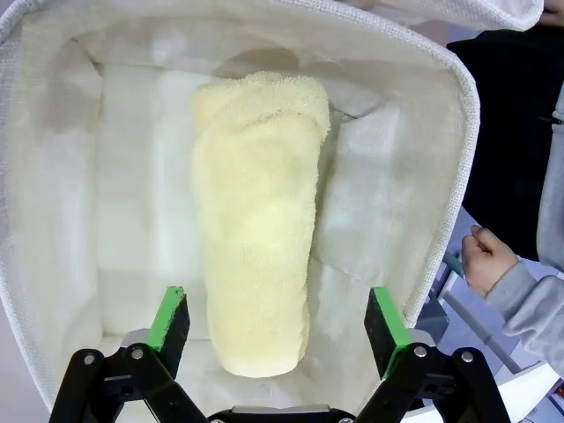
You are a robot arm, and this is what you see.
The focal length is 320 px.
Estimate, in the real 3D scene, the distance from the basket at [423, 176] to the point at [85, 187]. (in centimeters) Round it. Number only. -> 21
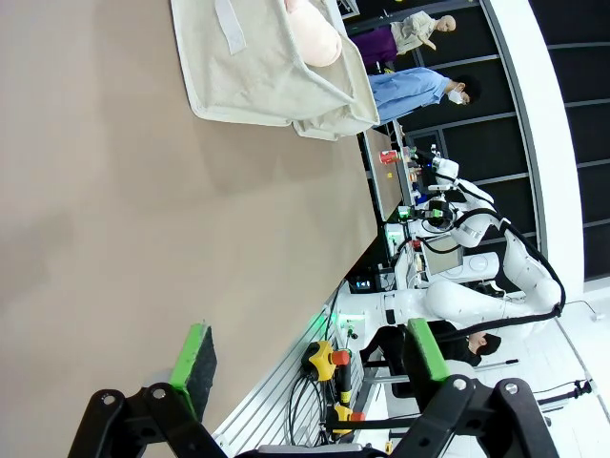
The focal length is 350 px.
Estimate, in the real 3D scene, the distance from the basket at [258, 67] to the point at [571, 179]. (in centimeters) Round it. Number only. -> 423
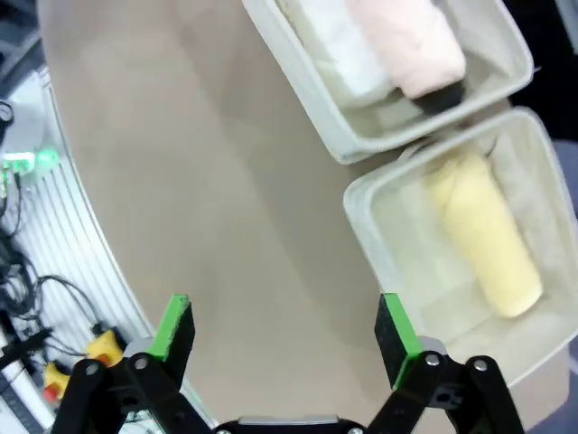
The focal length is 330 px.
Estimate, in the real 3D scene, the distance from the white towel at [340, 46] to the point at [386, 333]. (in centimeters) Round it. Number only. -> 29
